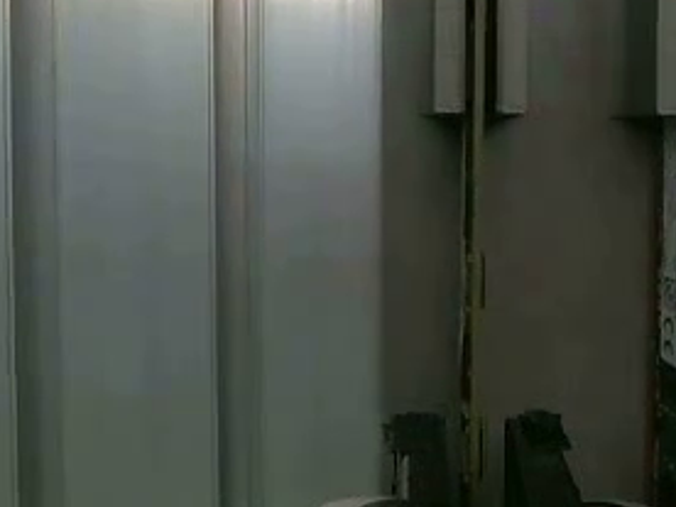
What distance separates the ram @ (476,167) from the camera, in meters? Round it.
0.15 meters
How much distance separates the camera from the spot at pixel (471,35), in meters? Round it.
0.15 meters
Find the depth of the spot at pixel (569,339). [meters] Round it.
0.18 meters
